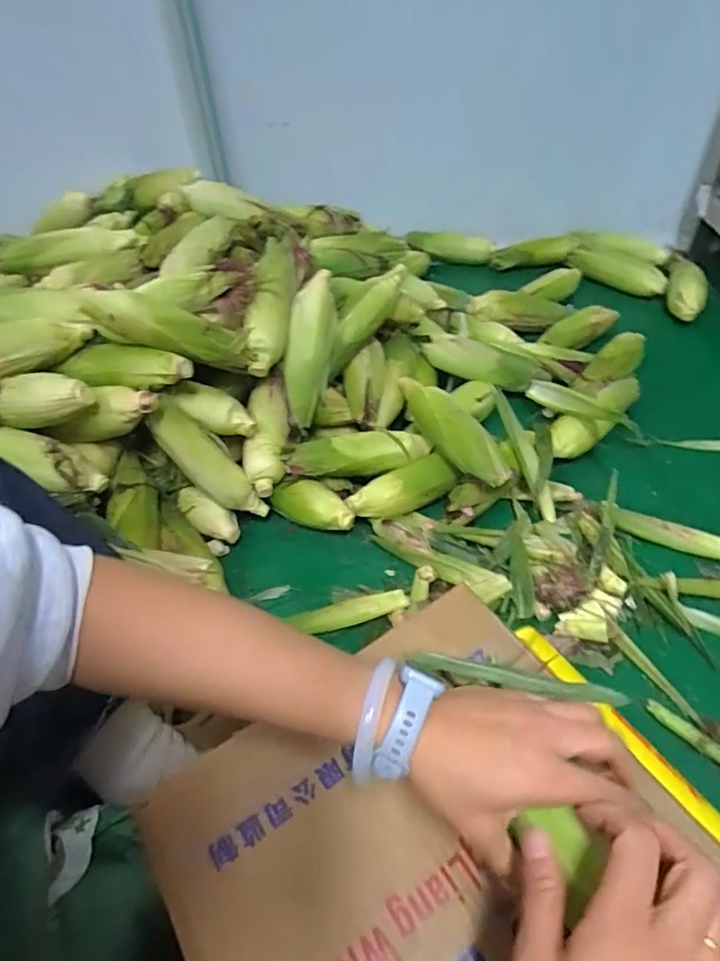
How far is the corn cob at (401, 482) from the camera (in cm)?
78.6
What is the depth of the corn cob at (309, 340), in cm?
79.4
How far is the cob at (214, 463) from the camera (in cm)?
74.8
